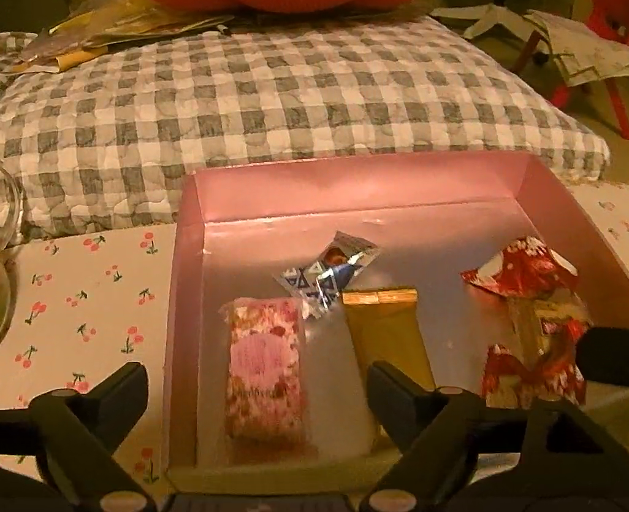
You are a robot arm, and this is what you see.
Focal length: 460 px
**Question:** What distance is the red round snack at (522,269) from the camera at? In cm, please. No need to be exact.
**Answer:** 24 centimetres.

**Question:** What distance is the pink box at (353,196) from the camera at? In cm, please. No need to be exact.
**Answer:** 32 centimetres.

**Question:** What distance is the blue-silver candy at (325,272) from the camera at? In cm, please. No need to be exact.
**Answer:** 26 centimetres.

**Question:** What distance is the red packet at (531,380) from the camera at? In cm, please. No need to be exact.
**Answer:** 18 centimetres.

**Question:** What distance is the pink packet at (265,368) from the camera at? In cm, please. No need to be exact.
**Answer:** 20 centimetres.

